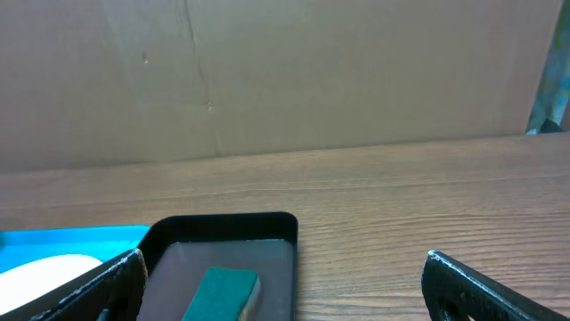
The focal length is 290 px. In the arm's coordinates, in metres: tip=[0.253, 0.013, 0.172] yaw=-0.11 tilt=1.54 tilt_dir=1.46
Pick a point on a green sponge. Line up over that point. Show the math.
Green sponge: at (228, 291)
Where the gripper would land: below the image
Error right in the image ≈ -0.069 m
Error up in the image ≈ 0.122 m
Image right, in the arm's axes = (cos(yaw), sin(yaw)) = (cos(-0.11), sin(-0.11)) = (0.994, -0.110)
Image up, in the arm's axes = (-sin(yaw), cos(yaw)) = (0.110, 0.994)
Move = error right × image right + error up × image up = -0.069 × (0.994, -0.110) + 0.122 × (0.110, 0.994) = (-0.055, 0.129) m
New position = tip + move = (0.253, 0.013) + (-0.055, 0.129) = (0.198, 0.142) m
Distance to move = √((-0.055)² + 0.129²) = 0.140 m
Lined up already (within 0.02 m)? 0.140 ≥ 0.02, so no
